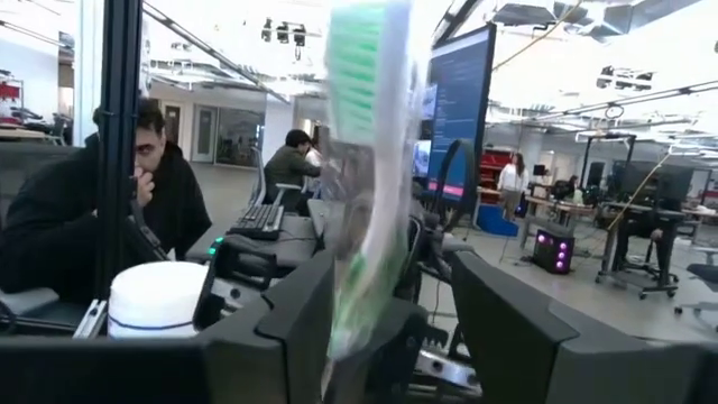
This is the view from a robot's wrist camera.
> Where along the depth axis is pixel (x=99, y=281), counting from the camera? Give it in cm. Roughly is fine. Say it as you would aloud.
fifty-three centimetres
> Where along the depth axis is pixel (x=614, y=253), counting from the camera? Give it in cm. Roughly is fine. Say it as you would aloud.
four hundred sixty-eight centimetres
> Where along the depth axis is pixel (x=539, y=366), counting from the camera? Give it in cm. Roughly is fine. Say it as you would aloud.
six centimetres
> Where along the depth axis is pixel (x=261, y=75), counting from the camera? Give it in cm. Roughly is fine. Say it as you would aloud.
four hundred eighty-nine centimetres
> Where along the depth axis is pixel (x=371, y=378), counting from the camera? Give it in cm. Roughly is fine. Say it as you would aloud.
seventeen centimetres
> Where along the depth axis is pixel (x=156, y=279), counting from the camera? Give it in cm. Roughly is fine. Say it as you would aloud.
thirty-nine centimetres
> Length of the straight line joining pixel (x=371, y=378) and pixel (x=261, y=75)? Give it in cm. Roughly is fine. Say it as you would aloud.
five hundred twenty-two centimetres
